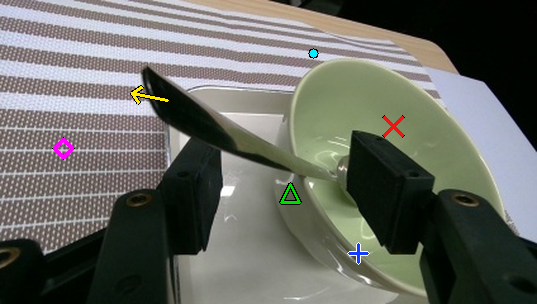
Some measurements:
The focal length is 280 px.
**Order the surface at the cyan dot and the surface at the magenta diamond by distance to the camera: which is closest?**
Should be the surface at the magenta diamond.

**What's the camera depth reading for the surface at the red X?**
Depth: 17.9cm.

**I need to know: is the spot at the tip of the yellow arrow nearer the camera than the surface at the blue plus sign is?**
no

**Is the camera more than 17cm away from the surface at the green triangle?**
no

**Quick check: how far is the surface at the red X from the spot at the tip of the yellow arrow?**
Close to 16.8cm.

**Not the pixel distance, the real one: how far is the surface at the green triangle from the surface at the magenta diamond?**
About 12.0cm, straight-line.

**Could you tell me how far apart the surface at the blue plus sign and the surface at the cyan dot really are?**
Approximately 20.6cm.

